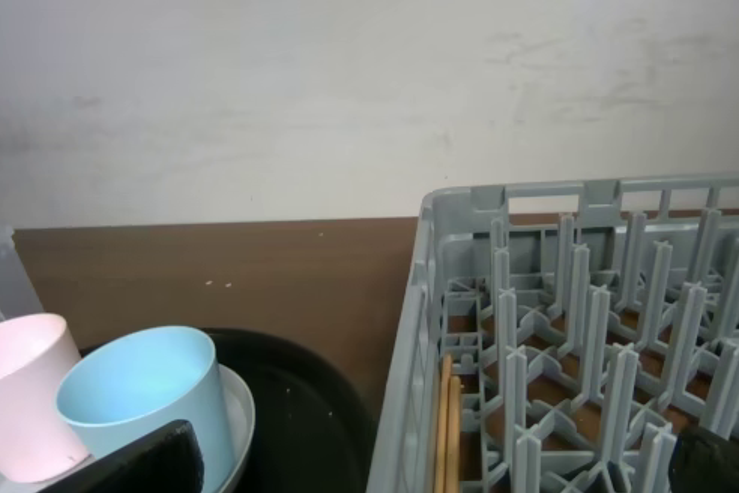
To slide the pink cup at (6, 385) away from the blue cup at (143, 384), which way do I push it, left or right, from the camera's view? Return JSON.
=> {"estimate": "left"}
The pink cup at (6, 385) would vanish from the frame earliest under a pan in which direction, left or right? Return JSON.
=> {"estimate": "right"}
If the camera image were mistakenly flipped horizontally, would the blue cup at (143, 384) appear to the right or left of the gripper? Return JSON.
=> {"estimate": "right"}
